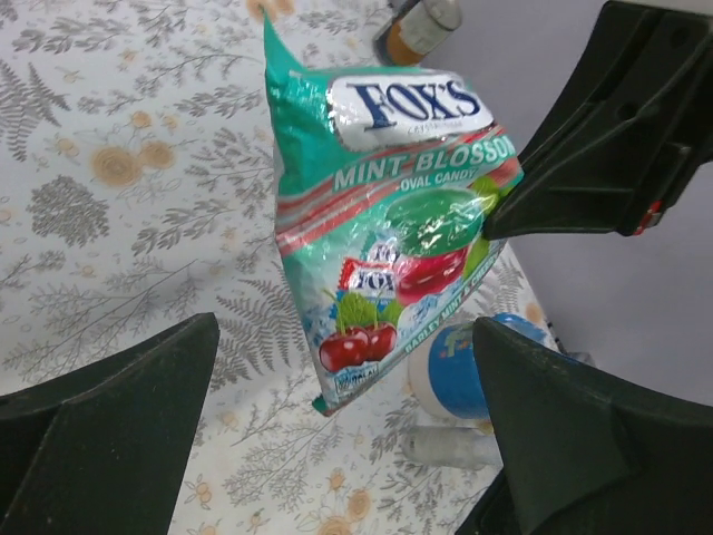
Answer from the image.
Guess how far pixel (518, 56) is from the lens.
25.4 in

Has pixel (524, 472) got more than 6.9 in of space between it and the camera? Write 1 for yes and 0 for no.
0

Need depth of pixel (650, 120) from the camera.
7.9 in

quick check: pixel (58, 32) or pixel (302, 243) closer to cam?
Pixel (302, 243)

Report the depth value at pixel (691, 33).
7.1 in

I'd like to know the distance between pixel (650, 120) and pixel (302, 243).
6.8 in

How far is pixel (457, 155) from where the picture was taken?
7.3 in

